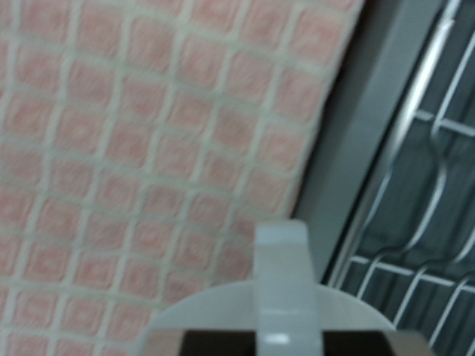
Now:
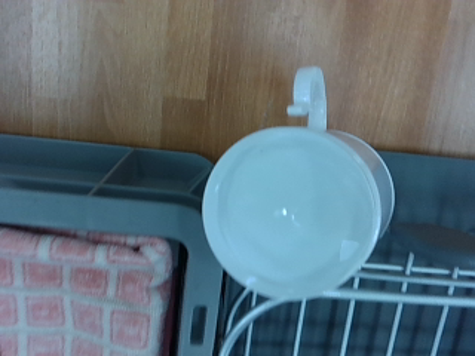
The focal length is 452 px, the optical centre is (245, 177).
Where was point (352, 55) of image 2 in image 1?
out of view
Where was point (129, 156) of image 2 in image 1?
out of view
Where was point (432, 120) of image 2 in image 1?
out of view
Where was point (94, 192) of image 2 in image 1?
out of view
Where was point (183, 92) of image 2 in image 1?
out of view
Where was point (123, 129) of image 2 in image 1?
out of view
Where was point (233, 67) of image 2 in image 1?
out of view
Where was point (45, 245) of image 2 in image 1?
out of view
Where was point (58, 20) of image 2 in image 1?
out of view
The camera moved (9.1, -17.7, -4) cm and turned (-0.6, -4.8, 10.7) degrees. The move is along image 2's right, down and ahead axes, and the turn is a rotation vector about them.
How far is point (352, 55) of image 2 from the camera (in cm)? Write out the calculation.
Same point in image 1: out of view, so can't triangulate
Depth by eye: about 29.1 cm
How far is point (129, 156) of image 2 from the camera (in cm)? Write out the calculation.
Same point in image 1: out of view, so can't triangulate
Depth by eye: about 27.3 cm
